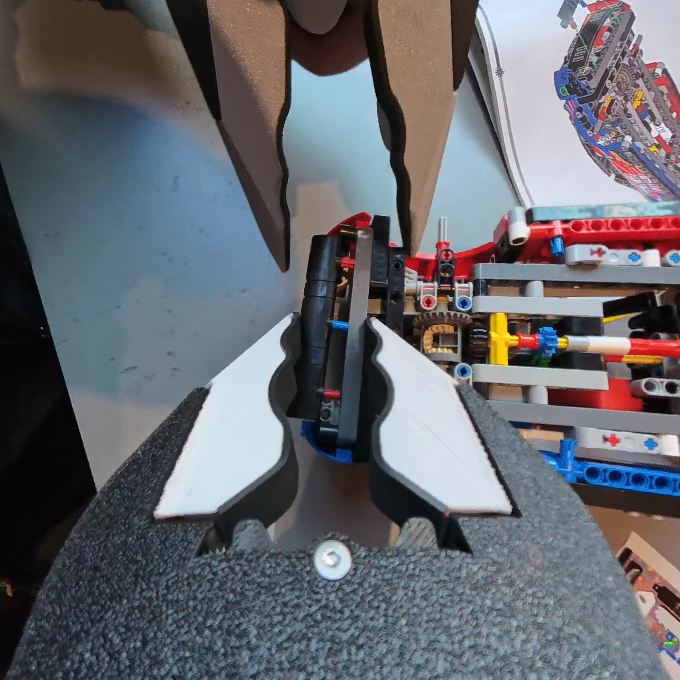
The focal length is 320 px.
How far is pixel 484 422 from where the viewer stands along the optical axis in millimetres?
83

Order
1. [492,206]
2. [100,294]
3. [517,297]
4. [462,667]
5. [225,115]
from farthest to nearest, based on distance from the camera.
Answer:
[492,206] > [100,294] > [517,297] > [225,115] > [462,667]

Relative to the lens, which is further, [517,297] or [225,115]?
[517,297]

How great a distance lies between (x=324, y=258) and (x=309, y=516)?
145 mm

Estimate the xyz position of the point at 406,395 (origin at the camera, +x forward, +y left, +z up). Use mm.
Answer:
(91, -19, -16)

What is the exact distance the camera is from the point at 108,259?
0.214m

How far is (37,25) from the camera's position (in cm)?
25.0

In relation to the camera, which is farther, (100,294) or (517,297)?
(100,294)

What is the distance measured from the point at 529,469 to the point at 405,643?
0.045 meters

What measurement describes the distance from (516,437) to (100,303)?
9.45 inches

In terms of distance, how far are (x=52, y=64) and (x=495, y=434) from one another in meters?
0.375

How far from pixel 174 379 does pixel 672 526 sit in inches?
12.21

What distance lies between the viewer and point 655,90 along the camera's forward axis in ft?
0.795

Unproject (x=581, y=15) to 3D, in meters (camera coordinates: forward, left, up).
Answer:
(0.236, -0.168, 0.224)

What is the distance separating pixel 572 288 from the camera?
0.151m

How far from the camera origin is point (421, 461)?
7.2 centimetres

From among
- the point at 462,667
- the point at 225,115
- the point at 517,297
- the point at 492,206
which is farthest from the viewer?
the point at 492,206

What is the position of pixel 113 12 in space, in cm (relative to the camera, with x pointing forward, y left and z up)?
(25.6, 17.3, 25.0)

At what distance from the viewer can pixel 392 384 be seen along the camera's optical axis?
9.5 centimetres

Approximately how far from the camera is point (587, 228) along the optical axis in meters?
0.148

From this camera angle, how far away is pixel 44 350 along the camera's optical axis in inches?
7.94

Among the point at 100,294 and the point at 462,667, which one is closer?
the point at 462,667

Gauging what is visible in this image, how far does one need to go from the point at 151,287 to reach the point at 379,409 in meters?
0.181
